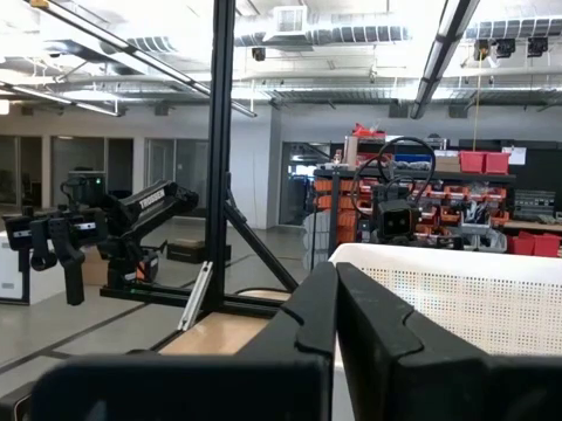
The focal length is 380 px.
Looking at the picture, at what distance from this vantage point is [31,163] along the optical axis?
16.470 feet

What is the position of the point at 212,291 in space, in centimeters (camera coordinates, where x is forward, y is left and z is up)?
(79.4, 14.2, -17.0)

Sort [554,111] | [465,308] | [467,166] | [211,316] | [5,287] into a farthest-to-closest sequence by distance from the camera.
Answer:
1. [554,111]
2. [5,287]
3. [467,166]
4. [211,316]
5. [465,308]

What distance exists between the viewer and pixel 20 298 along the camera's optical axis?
3.003 metres

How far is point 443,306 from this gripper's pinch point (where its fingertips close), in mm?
320

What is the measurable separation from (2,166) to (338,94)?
14.593 ft

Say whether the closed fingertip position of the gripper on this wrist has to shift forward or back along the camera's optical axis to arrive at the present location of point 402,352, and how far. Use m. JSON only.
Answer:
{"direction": "back", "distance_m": 0.051}

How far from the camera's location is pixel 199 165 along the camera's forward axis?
187.35 inches

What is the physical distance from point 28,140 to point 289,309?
5.997 m

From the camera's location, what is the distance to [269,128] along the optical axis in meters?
4.831

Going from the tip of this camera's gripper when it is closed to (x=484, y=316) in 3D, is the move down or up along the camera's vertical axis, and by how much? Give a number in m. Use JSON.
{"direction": "down", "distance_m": 0.087}

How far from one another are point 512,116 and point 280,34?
274.3 cm

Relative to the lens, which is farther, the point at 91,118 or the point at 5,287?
the point at 91,118

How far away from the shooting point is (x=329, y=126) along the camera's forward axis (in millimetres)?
4771

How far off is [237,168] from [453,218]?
10.657ft

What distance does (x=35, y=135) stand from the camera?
16.390 feet

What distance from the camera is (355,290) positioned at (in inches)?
3.29

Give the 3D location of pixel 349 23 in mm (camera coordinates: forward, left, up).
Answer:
(3398, -623, 1689)

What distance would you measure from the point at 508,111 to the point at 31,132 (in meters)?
5.876

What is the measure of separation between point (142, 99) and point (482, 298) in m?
5.035

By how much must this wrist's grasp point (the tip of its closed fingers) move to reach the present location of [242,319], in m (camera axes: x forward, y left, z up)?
(0.650, 0.090, -0.200)

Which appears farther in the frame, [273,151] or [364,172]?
[273,151]

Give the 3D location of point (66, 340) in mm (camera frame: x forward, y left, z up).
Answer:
(2462, 1377, -839)

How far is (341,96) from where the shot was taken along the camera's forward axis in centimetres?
454.6

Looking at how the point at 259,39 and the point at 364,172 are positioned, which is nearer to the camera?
the point at 364,172

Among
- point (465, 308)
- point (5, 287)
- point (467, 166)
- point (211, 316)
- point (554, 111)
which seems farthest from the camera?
point (554, 111)

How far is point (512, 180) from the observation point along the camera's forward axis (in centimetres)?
201.6
